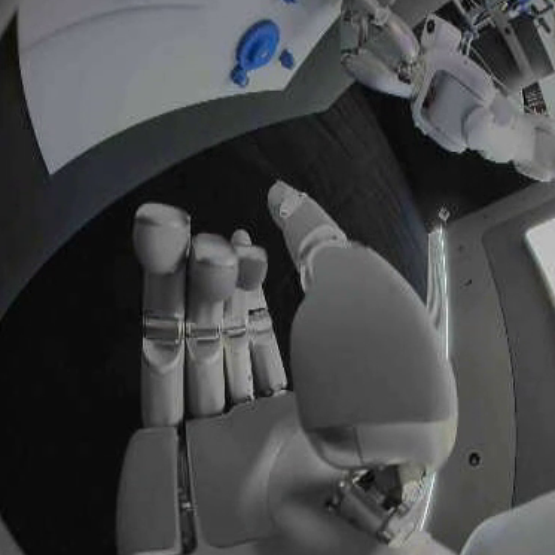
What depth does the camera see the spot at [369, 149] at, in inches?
65in

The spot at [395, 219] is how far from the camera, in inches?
68in

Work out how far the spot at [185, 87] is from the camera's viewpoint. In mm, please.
172mm

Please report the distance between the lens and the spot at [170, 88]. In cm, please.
16cm

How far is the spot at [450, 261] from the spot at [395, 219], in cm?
105cm

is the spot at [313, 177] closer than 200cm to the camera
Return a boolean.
true

